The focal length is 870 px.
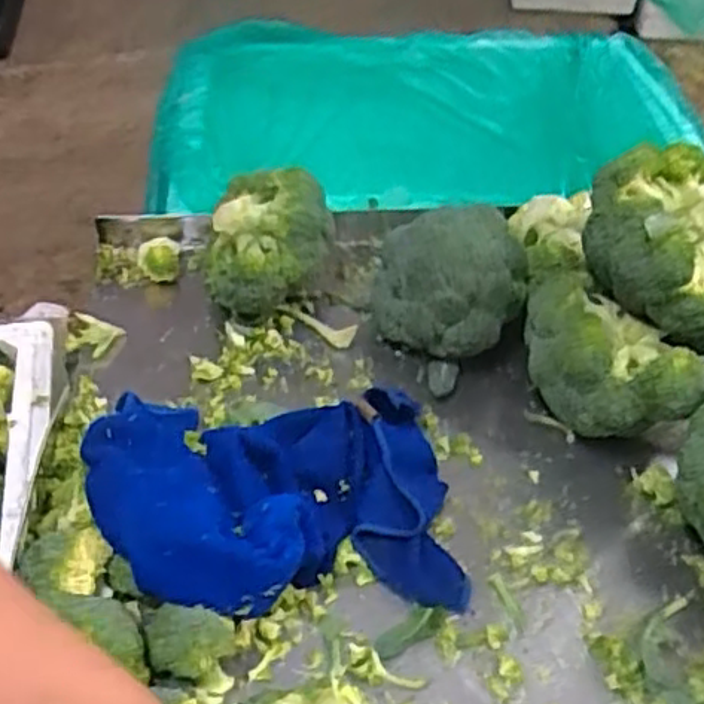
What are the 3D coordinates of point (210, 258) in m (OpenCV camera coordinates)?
(-0.121, -0.080, 0.733)

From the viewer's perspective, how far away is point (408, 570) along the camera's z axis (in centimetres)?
55.9

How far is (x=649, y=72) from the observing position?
1.112 meters

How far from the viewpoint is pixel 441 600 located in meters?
0.550

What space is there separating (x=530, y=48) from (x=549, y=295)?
0.671 metres

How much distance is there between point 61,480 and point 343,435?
0.200 metres

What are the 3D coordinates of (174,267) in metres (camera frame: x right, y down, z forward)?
(-0.162, -0.078, 0.780)

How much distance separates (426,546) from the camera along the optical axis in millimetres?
564

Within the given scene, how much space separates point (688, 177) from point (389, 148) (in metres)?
0.671

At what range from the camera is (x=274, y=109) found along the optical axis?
1134 mm

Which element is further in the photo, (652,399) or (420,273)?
(420,273)

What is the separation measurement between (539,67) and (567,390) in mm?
711

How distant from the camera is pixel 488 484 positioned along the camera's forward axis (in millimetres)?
625

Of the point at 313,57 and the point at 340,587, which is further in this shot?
the point at 313,57

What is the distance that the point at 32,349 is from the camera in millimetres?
779

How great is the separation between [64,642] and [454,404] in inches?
17.71

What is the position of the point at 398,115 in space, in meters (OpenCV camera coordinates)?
(0.063, -0.329, 1.217)

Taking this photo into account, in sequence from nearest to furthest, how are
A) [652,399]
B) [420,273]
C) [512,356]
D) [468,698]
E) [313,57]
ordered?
[468,698] → [652,399] → [420,273] → [512,356] → [313,57]

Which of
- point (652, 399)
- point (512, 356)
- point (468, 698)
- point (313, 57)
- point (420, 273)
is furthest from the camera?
point (313, 57)

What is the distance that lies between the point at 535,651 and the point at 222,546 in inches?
7.98

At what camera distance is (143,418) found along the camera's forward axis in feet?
1.936

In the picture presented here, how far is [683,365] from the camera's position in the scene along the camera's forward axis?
59.3 centimetres
